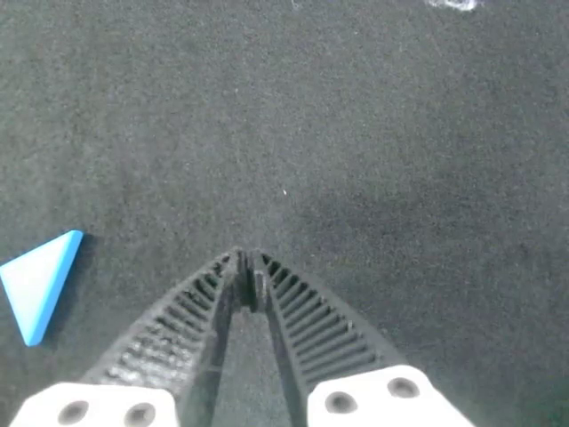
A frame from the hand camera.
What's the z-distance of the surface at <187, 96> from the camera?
Estimated at 175 mm.
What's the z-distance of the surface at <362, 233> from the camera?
Estimated at 162 mm.
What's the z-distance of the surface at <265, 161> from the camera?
Estimated at 168 mm.
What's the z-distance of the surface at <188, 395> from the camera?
Estimated at 74 mm.
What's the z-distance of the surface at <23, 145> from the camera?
Estimated at 177 mm.
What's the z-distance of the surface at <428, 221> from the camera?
Estimated at 161 mm.
